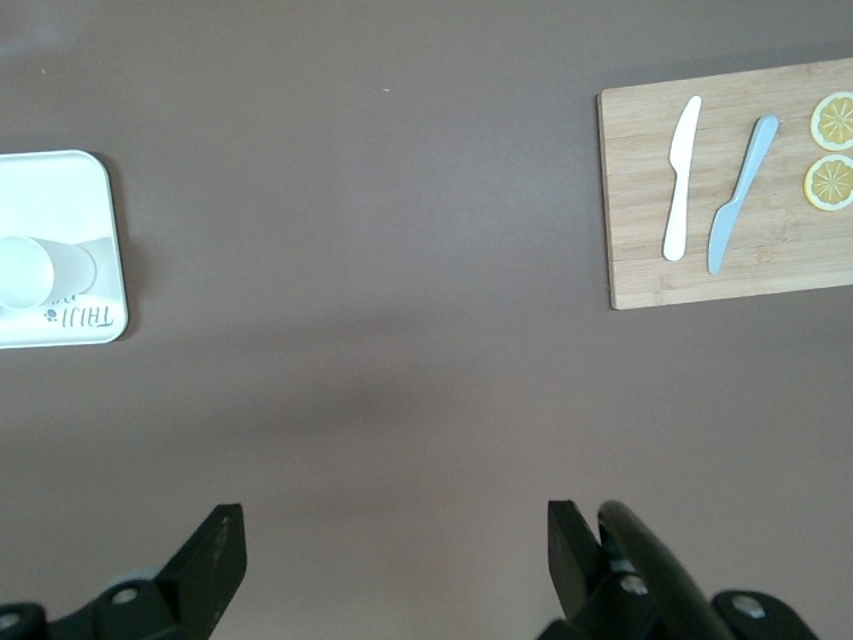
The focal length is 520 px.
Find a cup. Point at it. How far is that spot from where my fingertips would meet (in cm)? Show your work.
Where the fingertips would meet: at (395, 510), depth ≈ 16.4 cm
Cup: at (43, 272), depth ≈ 52.3 cm
Ahead = object depth - fingertip depth = 52.3 - 16.4 = 35.9 cm
Right of the fingertips ≈ -38.5 cm
Down from the fingertips ≈ -11.1 cm
Straight-line distance = sqrt(ahead^2 + right^2 + down^2) = sqrt(35.9^2 + (-38.5)^2 + (-11.1)^2) = 53.8 cm
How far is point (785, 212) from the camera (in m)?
0.561
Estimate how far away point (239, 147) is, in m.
0.578
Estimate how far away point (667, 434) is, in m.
0.615
